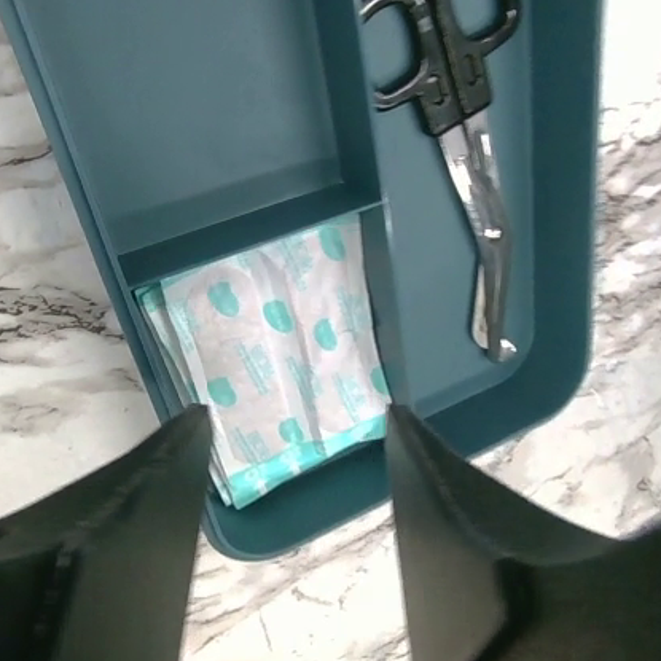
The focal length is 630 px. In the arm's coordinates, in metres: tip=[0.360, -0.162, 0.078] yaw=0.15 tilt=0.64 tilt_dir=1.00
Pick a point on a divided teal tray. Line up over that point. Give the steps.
Divided teal tray: at (199, 80)
Spot straight below the gripper: (228, 338)
Error right in the picture ≈ -0.002 m
Error up in the picture ≈ 0.074 m
Picture right, in the arm's axes = (cos(yaw), sin(yaw)) = (cos(0.15), sin(0.15)) = (0.989, 0.149)
Picture up, in the arm's axes = (-sin(yaw), cos(yaw)) = (-0.149, 0.989)
Move = error right × picture right + error up × picture up = -0.002 × (0.989, 0.149) + 0.074 × (-0.149, 0.989) = (-0.013, 0.073) m
New position = tip + move = (0.360, -0.162) + (-0.013, 0.073) = (0.347, -0.089) m
Length of the move = √((-0.013)² + 0.073²) = 0.074 m
Lined up already (within 0.02 m)? 0.074 ≥ 0.02, so no
